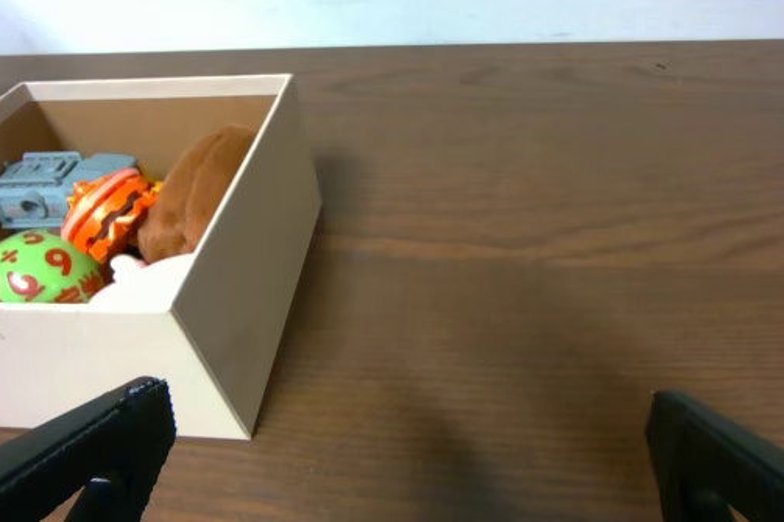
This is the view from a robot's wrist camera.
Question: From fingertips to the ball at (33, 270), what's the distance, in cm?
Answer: 26.1

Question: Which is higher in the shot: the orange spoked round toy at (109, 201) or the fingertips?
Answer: the orange spoked round toy at (109, 201)

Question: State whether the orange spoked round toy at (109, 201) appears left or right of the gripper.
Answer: left

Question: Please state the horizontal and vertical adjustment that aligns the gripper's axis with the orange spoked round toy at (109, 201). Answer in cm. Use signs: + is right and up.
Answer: -16.0, -2.3

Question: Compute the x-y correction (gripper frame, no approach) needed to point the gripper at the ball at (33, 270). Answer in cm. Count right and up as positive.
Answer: -19.8, -5.4

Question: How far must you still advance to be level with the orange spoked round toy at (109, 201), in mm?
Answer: 181

